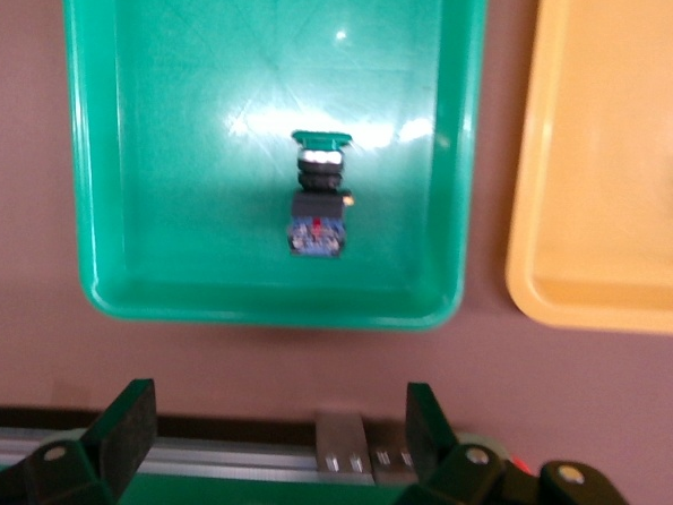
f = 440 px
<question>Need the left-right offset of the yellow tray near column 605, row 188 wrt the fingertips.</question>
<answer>From here, 20.9 cm right.</answer>
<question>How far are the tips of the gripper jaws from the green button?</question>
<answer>My estimate: 13.7 cm.</answer>
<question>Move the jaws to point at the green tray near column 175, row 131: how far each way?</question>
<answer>Needs 8.1 cm left and 11.3 cm up to point at the green tray near column 175, row 131.</answer>
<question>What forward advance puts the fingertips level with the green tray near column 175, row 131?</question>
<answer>Close to 14.6 cm.</answer>
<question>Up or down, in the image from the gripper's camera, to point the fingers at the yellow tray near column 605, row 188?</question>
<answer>Shift up, then it points at the yellow tray near column 605, row 188.</answer>
